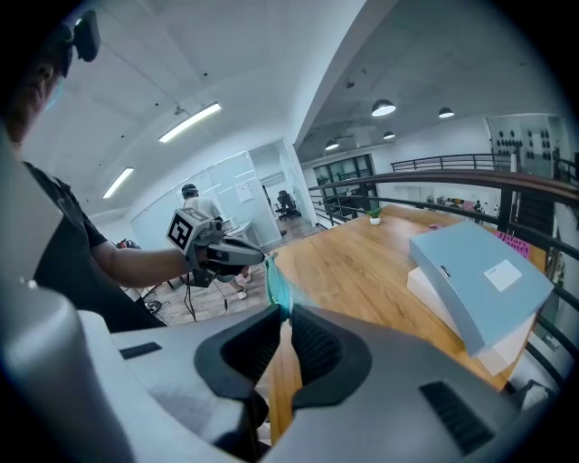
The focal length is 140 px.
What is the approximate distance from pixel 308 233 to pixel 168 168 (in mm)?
3989

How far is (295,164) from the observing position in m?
2.98

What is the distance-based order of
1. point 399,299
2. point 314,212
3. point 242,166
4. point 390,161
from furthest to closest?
point 390,161 > point 314,212 > point 242,166 > point 399,299

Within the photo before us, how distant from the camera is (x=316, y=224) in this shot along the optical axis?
3.50 m

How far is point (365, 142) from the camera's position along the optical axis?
436.0 cm

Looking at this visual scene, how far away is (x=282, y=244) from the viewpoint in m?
3.13

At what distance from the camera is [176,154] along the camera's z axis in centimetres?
253.3

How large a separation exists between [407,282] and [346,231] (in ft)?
1.66

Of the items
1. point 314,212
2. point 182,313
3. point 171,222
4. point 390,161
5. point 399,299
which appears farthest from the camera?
point 390,161

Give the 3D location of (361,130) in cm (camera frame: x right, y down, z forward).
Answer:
(282.8, -419.2, 421.0)

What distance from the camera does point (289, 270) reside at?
628 millimetres

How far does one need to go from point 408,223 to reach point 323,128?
220.93 inches

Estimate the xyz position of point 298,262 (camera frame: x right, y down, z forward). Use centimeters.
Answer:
(4.7, 12.7, 66.6)

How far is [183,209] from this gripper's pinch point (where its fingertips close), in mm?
258

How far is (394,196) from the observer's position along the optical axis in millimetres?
5671

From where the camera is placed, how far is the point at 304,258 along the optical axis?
686 millimetres

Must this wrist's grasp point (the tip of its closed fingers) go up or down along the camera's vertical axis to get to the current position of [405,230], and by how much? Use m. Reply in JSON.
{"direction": "up", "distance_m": 0.087}

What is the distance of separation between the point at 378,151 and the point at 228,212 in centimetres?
703.9

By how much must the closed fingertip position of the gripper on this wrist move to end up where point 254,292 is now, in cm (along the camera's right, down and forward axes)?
(-51.0, 77.3, 181.5)

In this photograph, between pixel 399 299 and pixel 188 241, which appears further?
pixel 399 299

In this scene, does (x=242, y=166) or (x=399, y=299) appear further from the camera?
(x=242, y=166)

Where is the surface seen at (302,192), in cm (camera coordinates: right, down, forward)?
(32.0, -109.3, 321.6)

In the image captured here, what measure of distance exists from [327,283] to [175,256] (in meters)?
0.46

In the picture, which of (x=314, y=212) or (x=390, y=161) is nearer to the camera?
(x=314, y=212)

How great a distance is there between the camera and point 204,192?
2948 mm

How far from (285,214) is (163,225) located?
4287 mm

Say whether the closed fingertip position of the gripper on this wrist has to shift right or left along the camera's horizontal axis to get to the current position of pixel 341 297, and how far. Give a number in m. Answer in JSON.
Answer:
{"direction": "right", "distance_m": 0.166}
